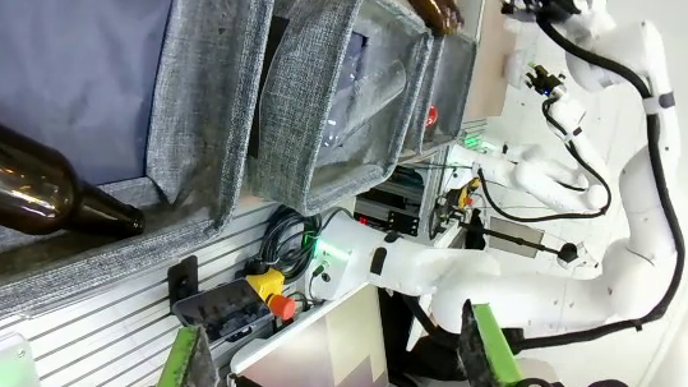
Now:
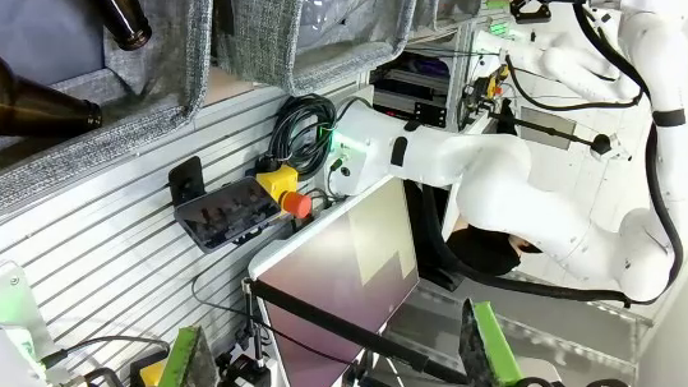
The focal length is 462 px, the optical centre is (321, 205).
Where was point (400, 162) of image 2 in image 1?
[378, 271]
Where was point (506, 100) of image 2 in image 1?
[475, 210]
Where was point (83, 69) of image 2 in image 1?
[127, 175]
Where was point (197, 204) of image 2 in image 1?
[194, 301]
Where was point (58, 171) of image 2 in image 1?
[113, 269]
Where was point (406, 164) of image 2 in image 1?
[384, 272]
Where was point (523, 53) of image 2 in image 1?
[495, 166]
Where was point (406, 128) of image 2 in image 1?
[386, 239]
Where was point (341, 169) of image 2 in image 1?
[322, 275]
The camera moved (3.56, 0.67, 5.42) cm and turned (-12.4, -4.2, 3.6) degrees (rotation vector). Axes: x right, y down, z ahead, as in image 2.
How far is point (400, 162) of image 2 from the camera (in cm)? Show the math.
Same point in image 1: (378, 271)
Lens distortion: small
Without the rotation = (378, 271) rotated by (12.4, 4.2, -3.6) degrees = (413, 166)
Disparity in x = 413 − 400 = 13 px
Pixels from centre = 413 − 321 = 92 px
Depth = (focal length × move right − pixels from centre × move ahead) / disparity = (462 × 3.56 − 92 × 5.42) / 13 = (1644.72 − 498.64) / 13 = 1146.08 / 13 = 88.2 cm
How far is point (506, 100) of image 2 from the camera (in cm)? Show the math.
Same point in image 1: (475, 210)
Lens distortion: too large to triangulate
Depth ≈ 234.4 cm
